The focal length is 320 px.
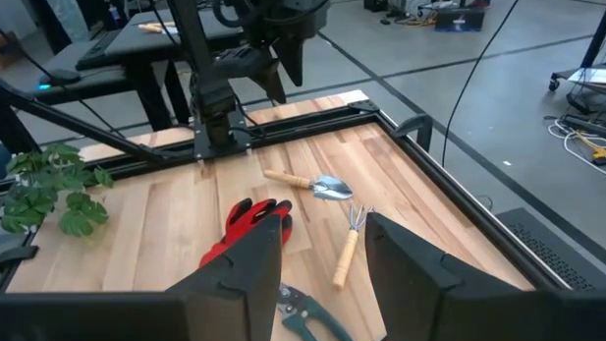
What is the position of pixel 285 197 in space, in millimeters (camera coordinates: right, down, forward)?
(-33, 49, 588)

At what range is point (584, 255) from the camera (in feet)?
4.671

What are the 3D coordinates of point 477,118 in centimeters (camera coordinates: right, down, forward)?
(132.1, -39.4, 242.2)

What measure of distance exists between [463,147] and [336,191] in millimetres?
1872

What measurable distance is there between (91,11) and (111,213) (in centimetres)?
503.0

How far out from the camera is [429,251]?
0.250 ft

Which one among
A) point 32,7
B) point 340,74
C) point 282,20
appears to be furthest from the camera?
point 32,7

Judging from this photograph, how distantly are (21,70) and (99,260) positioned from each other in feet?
16.603

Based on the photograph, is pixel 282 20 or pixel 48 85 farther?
pixel 48 85

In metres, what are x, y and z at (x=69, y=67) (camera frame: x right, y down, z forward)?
(-0.812, -0.358, 1.075)

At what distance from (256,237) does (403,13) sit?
5506 mm

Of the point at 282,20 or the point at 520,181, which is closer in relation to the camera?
the point at 282,20

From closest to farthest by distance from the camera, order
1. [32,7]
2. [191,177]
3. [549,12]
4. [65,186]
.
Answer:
[65,186]
[191,177]
[32,7]
[549,12]

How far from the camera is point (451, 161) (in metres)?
2.044

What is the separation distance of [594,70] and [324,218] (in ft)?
10.116

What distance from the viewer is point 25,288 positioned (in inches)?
18.57

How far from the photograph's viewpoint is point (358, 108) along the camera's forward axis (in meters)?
0.794

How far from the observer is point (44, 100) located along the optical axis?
3.183 feet

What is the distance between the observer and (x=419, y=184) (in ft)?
1.918

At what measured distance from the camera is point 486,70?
3.084 meters

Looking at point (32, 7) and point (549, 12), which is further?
point (549, 12)

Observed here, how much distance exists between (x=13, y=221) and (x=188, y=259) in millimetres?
278

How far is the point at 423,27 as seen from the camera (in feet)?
14.296
